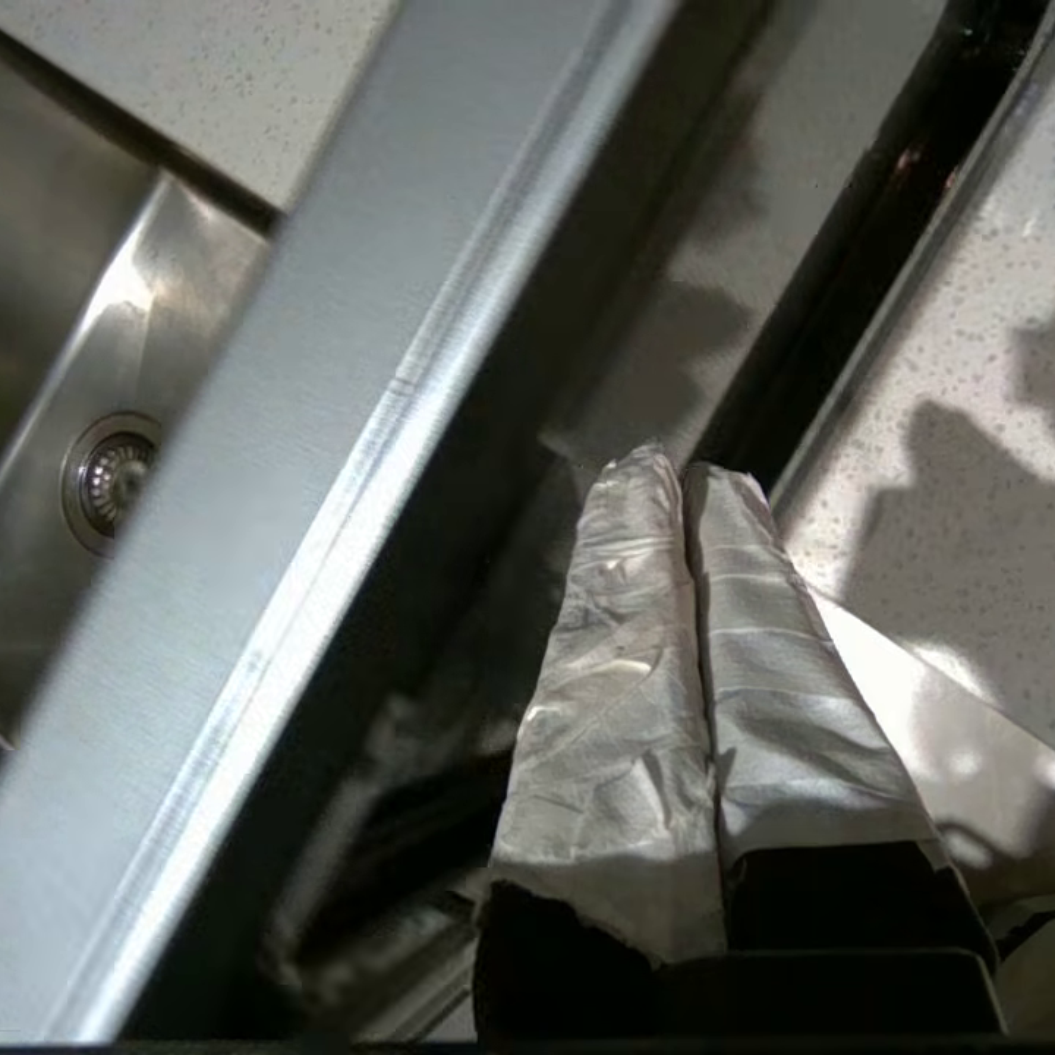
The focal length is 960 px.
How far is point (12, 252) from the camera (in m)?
0.669
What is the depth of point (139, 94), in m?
0.489
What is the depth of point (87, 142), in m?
0.663
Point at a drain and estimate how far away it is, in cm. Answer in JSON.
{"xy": [110, 456], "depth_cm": 73.6}
